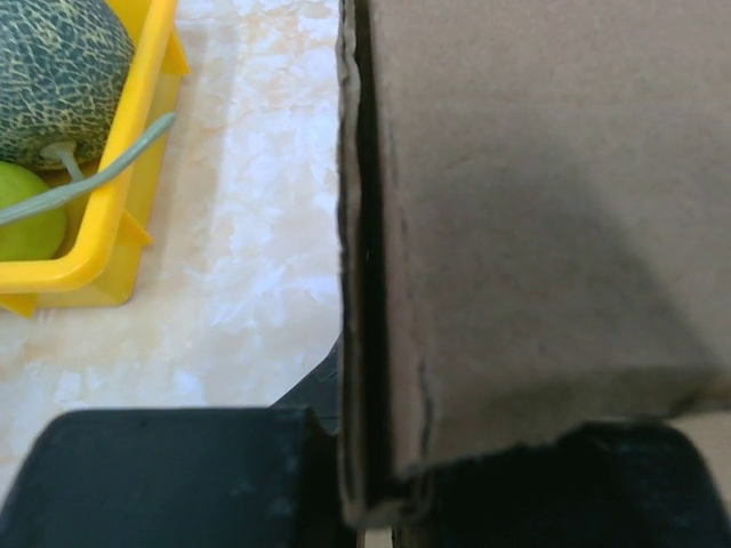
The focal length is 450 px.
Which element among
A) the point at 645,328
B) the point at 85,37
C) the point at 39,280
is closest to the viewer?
the point at 645,328

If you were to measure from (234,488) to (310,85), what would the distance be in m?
0.347

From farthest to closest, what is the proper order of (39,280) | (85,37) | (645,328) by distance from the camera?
(85,37) → (39,280) → (645,328)

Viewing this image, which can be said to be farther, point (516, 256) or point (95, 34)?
point (95, 34)

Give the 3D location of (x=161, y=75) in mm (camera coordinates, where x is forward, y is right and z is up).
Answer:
(297, -141, 134)

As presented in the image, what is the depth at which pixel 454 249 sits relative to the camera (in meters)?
0.038

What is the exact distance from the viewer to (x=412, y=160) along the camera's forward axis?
0.042 meters

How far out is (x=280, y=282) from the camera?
261 millimetres

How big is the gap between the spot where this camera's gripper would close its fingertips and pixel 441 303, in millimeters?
114

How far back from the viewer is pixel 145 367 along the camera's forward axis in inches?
9.44

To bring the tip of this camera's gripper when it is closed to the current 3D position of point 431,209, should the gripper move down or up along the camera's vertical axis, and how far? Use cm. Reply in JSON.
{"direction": "up", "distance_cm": 2.5}

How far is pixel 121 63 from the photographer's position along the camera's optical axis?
0.251 metres

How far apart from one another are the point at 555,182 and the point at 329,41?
370 millimetres

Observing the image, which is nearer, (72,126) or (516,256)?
(516,256)

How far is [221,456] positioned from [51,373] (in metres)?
0.267

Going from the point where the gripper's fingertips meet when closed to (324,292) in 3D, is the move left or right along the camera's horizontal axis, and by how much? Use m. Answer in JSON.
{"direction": "left", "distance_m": 0.028}

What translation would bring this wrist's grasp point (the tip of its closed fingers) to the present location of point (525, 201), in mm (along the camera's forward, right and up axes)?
(-109, 13, 26)

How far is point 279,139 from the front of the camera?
312 millimetres

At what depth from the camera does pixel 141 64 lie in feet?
0.850

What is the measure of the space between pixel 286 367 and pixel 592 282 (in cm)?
21.6

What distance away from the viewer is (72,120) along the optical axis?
237 mm

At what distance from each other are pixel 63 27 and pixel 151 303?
14.7 cm

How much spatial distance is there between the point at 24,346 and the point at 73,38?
0.168 meters

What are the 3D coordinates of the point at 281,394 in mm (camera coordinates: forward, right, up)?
(231, -47, -62)

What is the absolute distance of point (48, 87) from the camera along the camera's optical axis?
223 mm

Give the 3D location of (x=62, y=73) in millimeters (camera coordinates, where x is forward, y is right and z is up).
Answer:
(225, -157, 102)

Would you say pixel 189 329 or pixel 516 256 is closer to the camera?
pixel 516 256
